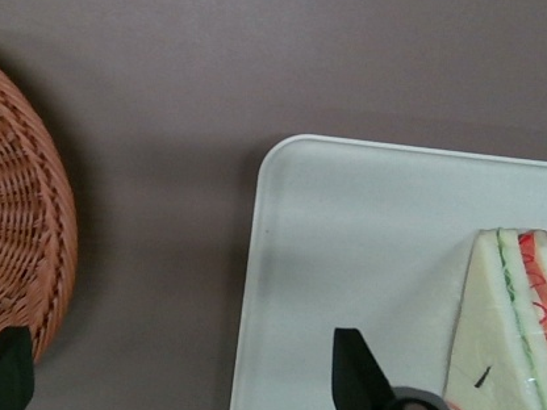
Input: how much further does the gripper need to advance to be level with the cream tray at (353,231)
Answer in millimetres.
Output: 211 mm forward.
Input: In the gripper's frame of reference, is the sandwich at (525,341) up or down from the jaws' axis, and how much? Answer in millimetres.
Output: The gripper's vertical error to the sandwich at (525,341), expressed in its own frame, is 80 mm down.
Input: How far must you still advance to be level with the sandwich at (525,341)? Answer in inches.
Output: Close to 5.7 in.
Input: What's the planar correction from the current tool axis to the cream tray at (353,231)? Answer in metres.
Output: It's 0.108 m right and 0.028 m down in the gripper's frame.
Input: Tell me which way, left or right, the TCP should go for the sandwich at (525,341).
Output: It's right for the sandwich at (525,341).
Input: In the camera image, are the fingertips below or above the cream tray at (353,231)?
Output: In the camera image, the fingertips are below the cream tray at (353,231).
